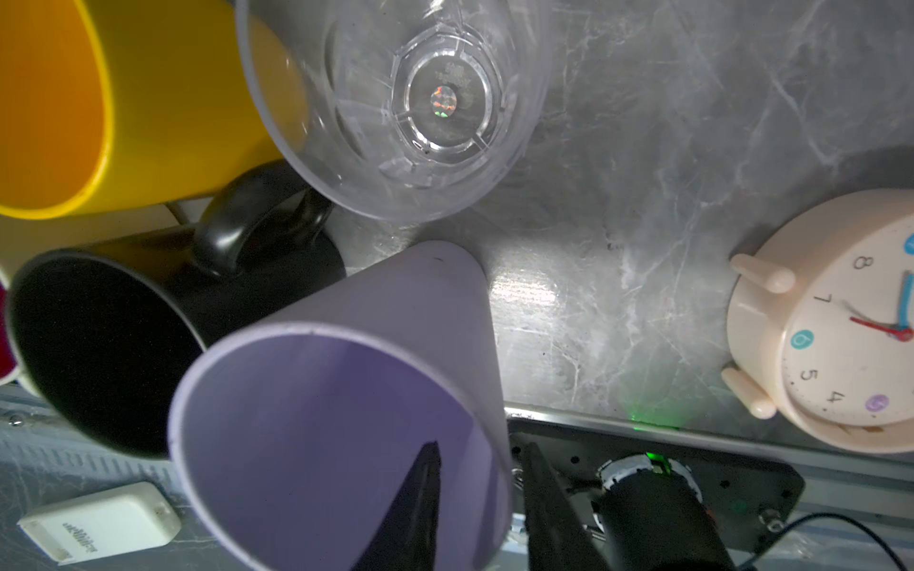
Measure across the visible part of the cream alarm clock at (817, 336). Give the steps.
Physical span ≈ 11.4 cm
Opposite edges: (817, 205), (817, 438)
Span in the image = 438 − 205 = 233 px
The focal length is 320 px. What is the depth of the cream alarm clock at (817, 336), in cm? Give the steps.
Depth = focal length × physical span ÷ span in the image = 320 × 11.4 ÷ 233 = 15.7 cm
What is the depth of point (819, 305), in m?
0.152
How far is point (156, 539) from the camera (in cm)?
26.1
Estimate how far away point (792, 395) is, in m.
0.171
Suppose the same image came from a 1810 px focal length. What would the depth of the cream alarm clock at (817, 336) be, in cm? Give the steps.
Depth = focal length × physical span ÷ span in the image = 1810 × 11.4 ÷ 233 = 88.6 cm
